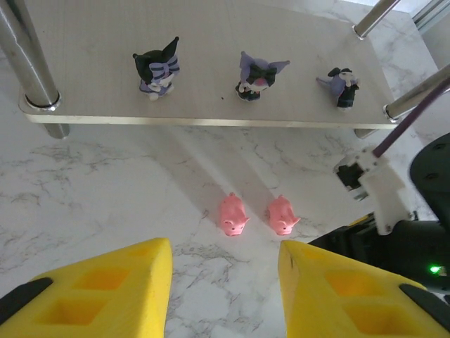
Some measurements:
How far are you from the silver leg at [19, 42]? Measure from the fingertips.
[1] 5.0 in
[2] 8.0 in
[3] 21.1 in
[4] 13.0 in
[2]
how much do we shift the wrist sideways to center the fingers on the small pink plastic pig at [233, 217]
Right by 0.3 in
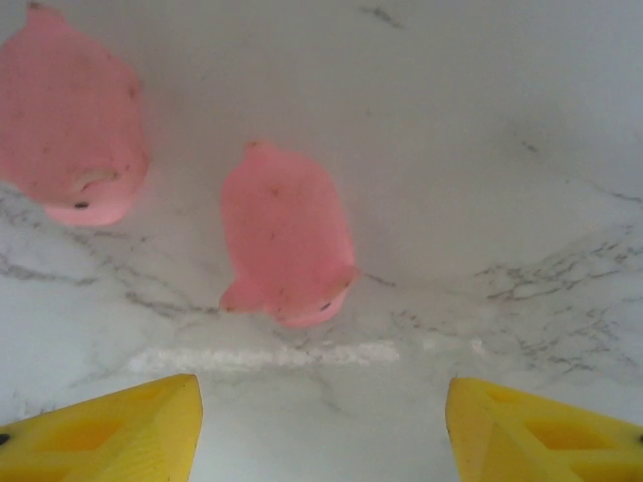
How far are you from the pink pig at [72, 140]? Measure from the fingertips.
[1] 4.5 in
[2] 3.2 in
[2]
